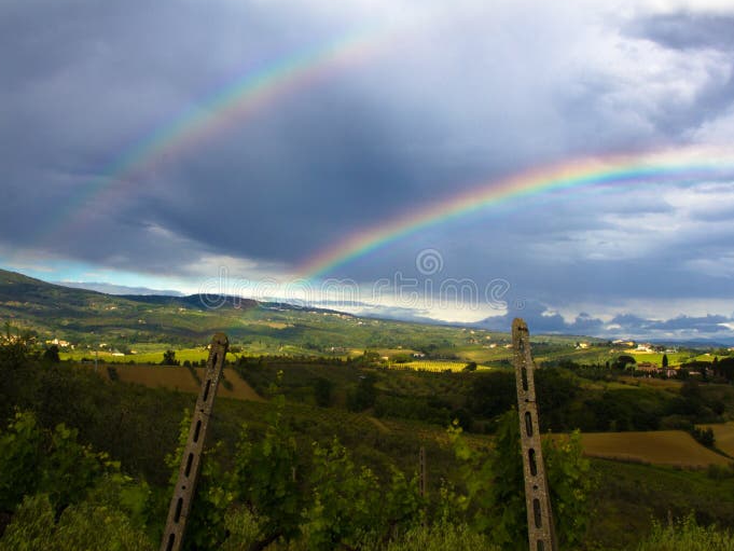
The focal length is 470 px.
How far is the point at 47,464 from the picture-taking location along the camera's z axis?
9.18 metres

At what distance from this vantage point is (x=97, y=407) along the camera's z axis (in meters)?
25.6

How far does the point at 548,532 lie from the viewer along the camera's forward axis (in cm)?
501

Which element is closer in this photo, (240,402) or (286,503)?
(286,503)

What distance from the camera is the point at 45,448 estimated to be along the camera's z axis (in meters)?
11.7

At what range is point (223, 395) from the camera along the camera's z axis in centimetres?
7514

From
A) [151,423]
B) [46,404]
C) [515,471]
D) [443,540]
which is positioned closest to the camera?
[515,471]

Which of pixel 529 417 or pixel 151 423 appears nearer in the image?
pixel 529 417

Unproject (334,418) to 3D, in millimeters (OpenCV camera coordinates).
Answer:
(-4784, 21223, 69687)

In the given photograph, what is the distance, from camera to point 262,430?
1385 inches

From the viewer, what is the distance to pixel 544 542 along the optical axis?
5118mm

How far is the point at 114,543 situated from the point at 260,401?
231ft

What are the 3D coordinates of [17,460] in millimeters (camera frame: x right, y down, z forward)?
(-6580, 3502, 8830)

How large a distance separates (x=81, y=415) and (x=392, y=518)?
16.8 meters

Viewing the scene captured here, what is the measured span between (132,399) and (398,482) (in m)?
28.3

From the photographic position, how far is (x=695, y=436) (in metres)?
79.3

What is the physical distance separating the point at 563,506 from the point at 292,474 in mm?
4223

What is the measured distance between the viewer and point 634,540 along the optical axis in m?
21.5

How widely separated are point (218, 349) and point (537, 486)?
388 cm

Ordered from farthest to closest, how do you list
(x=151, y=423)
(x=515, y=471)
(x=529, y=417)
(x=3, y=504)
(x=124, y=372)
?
(x=124, y=372), (x=151, y=423), (x=3, y=504), (x=515, y=471), (x=529, y=417)

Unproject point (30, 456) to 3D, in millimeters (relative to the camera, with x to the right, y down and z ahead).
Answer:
(-6475, 3495, 9027)

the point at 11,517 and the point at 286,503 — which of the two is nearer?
the point at 286,503

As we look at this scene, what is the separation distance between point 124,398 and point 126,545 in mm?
28756
